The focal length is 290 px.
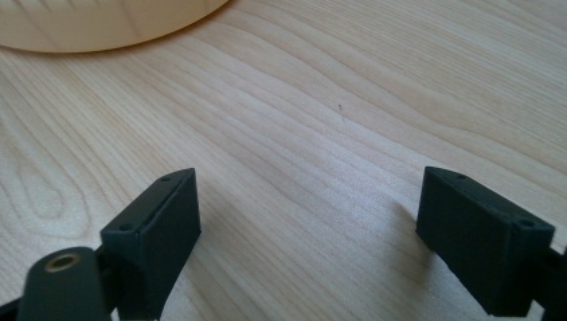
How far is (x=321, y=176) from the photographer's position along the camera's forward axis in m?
0.113

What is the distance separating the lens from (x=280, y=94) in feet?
0.436

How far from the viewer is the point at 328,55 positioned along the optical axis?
0.477ft

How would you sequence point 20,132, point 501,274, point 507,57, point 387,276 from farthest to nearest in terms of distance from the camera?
point 507,57, point 20,132, point 387,276, point 501,274

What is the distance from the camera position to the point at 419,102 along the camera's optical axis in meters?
0.131

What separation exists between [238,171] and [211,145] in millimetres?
17

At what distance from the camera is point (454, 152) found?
0.118 metres

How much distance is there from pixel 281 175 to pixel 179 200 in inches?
1.83

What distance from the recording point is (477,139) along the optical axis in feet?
0.397

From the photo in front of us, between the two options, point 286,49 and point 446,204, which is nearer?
point 446,204

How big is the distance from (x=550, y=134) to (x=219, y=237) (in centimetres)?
14.0

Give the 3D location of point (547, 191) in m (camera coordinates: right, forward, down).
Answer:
(0.099, 0.109, 0.012)

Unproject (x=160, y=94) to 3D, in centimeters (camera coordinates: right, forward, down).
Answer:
(-5.6, 13.4, -3.0)

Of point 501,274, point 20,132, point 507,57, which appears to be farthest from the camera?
point 507,57

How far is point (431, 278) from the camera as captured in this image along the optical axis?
9.4 cm

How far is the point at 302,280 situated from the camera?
0.095m

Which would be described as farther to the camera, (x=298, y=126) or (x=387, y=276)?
(x=298, y=126)

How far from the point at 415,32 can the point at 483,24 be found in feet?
0.126

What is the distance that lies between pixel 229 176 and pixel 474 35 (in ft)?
0.481

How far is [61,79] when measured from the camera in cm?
13.8

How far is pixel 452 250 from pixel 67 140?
14.5 centimetres

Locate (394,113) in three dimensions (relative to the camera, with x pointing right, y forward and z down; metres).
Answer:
(0.048, 0.128, -0.021)

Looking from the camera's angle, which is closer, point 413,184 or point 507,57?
point 413,184
